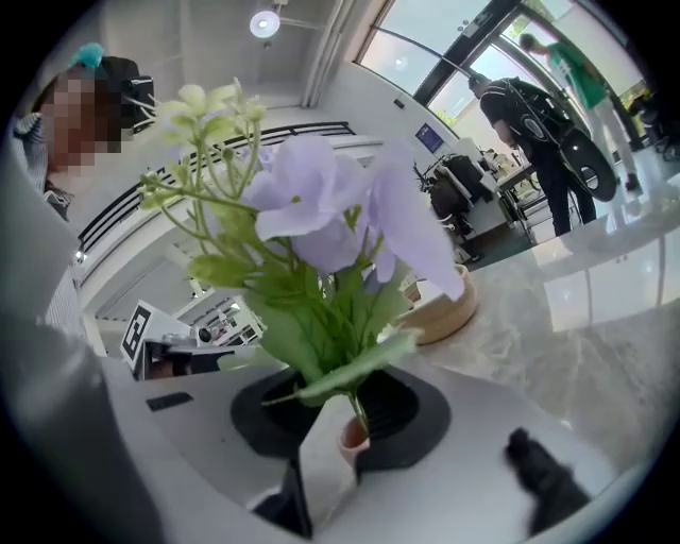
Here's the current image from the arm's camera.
the spot at [454, 227] z-depth (metres):
1.90
the spot at [287, 129] → the spot at [336, 143] length (metres):
1.12
depth to the spot at [418, 138] (metres):
2.13
distance from camera to the spot at [336, 143] (metres):
2.09
camera-to-spot at [431, 140] distance (metres):
2.00
the spot at [435, 179] range from camera (metres):
2.15
the spot at [287, 129]/the spot at [238, 322] farther from lens:
spot at [287, 129]
real distance the spot at [435, 179] to the spot at [431, 140] (metres):
0.68
